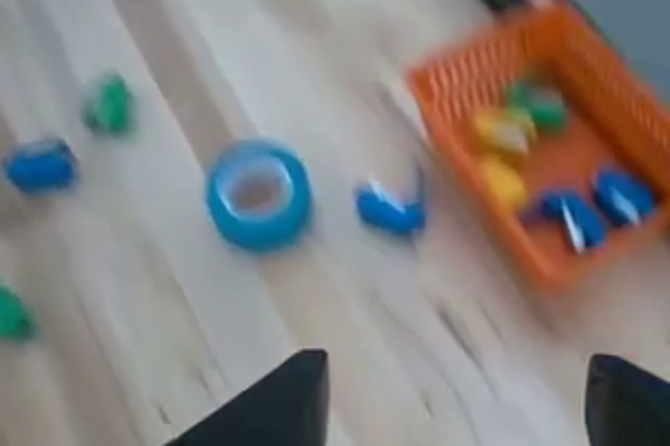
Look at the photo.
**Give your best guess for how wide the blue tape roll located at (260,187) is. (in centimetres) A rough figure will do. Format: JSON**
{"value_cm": 6}

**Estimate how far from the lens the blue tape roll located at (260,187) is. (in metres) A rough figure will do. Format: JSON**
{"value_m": 0.45}

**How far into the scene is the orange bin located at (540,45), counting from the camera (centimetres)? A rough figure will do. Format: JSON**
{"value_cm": 45}

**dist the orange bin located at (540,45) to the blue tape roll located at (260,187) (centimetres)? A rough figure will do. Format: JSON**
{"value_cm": 19}

